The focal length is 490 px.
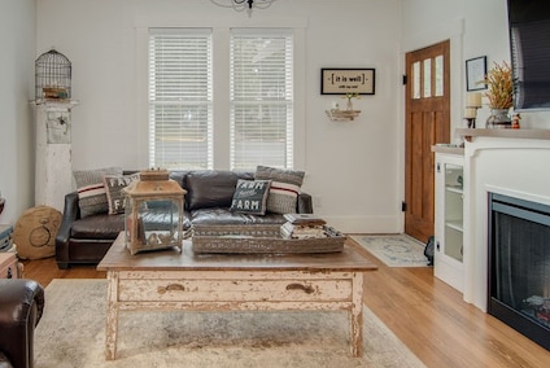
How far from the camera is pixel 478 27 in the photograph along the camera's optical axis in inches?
173

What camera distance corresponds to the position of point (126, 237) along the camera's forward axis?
2.63m

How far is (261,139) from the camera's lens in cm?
569

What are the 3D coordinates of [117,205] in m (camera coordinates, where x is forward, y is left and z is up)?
(4.34, 1.43, -0.19)

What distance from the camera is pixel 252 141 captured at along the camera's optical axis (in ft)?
18.6

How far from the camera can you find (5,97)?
4.32 metres

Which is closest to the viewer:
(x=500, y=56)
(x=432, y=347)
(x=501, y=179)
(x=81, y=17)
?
(x=432, y=347)

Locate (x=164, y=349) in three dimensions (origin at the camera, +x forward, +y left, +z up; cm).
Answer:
(260, 60, -89)

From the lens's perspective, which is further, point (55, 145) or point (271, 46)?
point (271, 46)

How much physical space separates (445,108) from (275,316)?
2.88 meters

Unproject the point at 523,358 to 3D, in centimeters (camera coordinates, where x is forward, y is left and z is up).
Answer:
(274, -130, -92)

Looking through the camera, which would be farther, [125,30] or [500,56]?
[125,30]

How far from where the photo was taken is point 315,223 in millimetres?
2760

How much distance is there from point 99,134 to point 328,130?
103 inches

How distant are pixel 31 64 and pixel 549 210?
4.83 meters

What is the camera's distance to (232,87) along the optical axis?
5.58 metres

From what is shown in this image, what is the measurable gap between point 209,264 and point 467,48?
3.33 m

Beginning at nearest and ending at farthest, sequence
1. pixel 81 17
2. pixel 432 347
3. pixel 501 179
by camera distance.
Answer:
pixel 432 347 < pixel 501 179 < pixel 81 17

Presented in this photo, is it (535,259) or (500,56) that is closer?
(535,259)

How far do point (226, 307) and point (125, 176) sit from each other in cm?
253

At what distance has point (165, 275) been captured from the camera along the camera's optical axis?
7.83 ft

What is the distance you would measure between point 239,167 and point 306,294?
3295 mm

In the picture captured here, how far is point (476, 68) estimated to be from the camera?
4.39 metres
